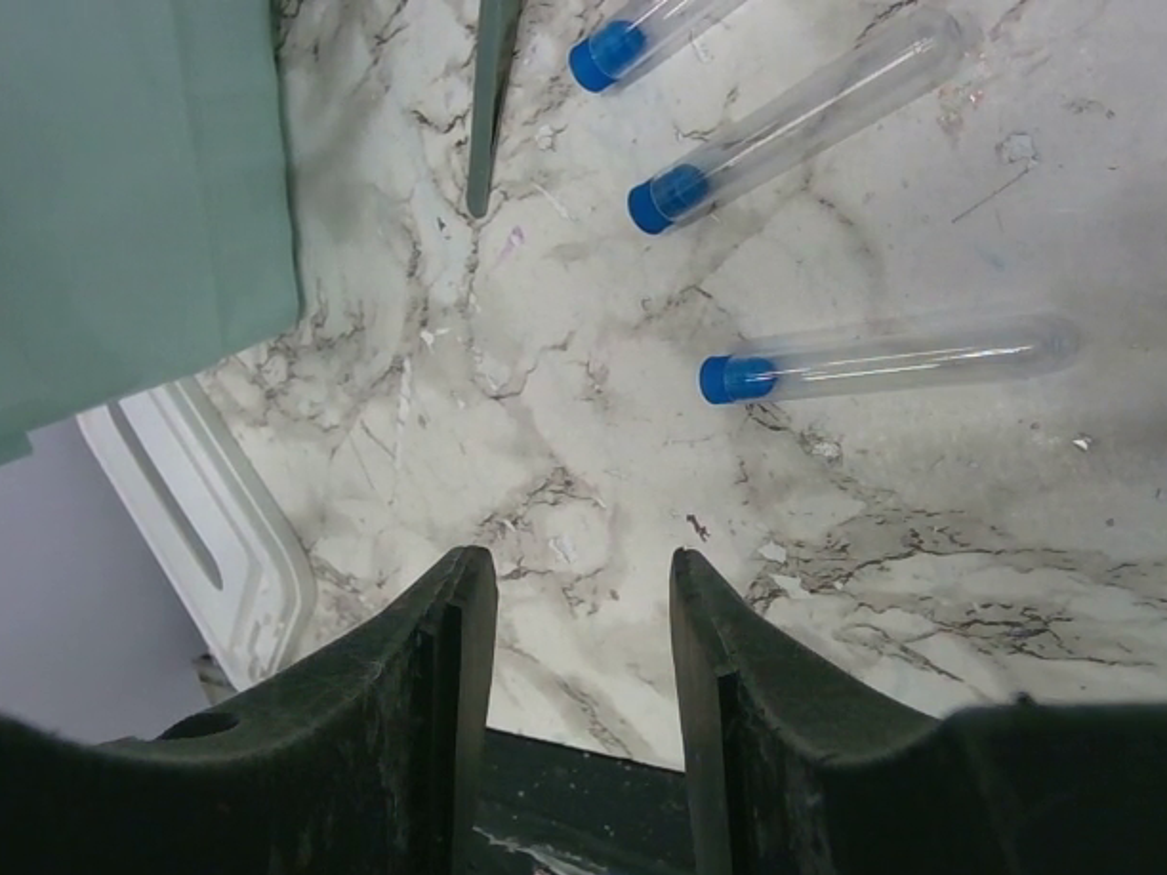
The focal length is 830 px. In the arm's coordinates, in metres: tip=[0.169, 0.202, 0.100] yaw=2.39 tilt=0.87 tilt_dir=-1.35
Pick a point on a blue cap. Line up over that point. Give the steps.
Blue cap: at (737, 380)
Where the gripper would land: (834, 432)
Offset right in the image ≈ -0.022 m
Offset up in the image ≈ 0.011 m
Image right, in the arm's axes = (cos(yaw), sin(yaw)) = (cos(2.39), sin(2.39)) = (-0.731, 0.683)
Image up, in the arm's axes = (-sin(yaw), cos(yaw)) = (-0.683, -0.731)
Move = offset right × image right + offset up × image up = -0.022 × (-0.731, 0.683) + 0.011 × (-0.683, -0.731) = (0.009, -0.023) m
New position = tip + move = (0.169, 0.202) + (0.009, -0.023) = (0.178, 0.179) m
Distance to move = √(0.009² + (-0.023)²) = 0.025 m
Lined up already (within 0.02 m)? 0.025 ≥ 0.02, so no
